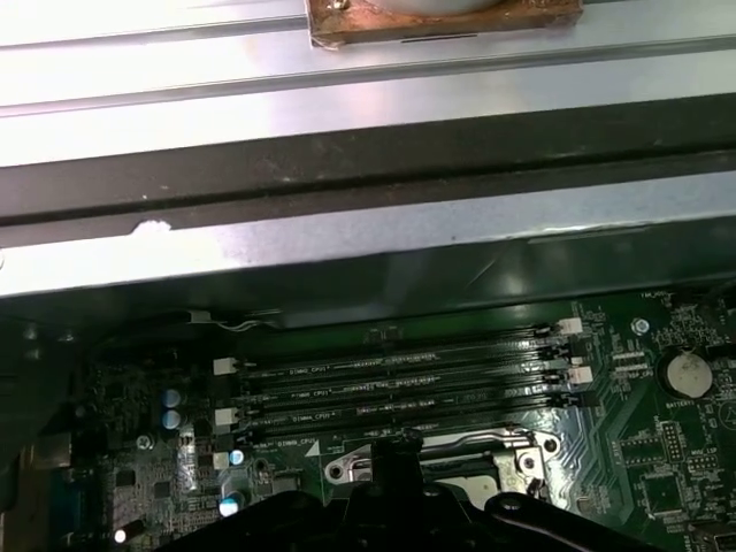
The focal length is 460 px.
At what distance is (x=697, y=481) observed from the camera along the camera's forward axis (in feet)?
0.65

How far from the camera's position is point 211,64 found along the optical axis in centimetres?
25.8

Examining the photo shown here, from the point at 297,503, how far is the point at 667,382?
0.18 m

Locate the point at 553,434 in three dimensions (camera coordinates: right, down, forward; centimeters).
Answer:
(8.3, 6.8, 20.2)

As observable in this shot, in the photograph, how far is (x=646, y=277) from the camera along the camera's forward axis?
192 millimetres

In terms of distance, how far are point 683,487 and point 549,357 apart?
0.08 m

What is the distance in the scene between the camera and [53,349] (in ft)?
0.50

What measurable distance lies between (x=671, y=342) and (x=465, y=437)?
4.23 inches

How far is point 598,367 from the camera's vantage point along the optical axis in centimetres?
20.8

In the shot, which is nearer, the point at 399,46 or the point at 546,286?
the point at 546,286

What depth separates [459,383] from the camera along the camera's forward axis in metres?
0.20

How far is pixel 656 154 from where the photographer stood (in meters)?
0.07

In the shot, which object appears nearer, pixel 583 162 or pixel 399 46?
pixel 583 162

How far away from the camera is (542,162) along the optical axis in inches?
2.56

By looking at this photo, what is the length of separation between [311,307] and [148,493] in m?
0.11

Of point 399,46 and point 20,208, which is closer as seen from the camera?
point 20,208

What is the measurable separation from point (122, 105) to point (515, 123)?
0.836 ft

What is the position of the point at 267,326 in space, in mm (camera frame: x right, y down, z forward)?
(-44, 19, 202)

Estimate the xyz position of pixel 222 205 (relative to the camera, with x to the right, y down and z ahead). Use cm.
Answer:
(-2.0, -1.1, 6.4)

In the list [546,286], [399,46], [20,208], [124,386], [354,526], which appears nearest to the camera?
[20,208]

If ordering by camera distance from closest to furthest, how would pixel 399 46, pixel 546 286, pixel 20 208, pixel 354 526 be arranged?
pixel 20 208 < pixel 354 526 < pixel 546 286 < pixel 399 46

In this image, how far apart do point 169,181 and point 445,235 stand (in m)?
0.04

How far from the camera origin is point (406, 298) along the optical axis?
0.552ft
